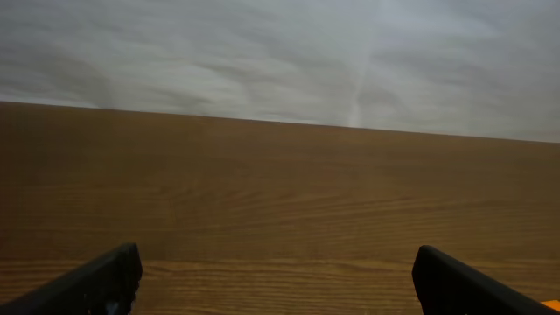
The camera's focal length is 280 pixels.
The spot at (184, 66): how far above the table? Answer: 10.5 centimetres
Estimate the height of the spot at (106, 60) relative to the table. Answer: 10.4 centimetres
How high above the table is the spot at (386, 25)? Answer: 22.6 centimetres
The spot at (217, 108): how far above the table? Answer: 2.1 centimetres
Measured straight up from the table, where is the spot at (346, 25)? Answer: 21.7 centimetres
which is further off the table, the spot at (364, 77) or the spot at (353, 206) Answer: The spot at (364, 77)
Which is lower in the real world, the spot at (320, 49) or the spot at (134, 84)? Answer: The spot at (134, 84)
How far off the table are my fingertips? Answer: 17.3 centimetres
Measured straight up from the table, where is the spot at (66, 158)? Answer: 0.0 centimetres
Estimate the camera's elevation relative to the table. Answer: 25.2 centimetres
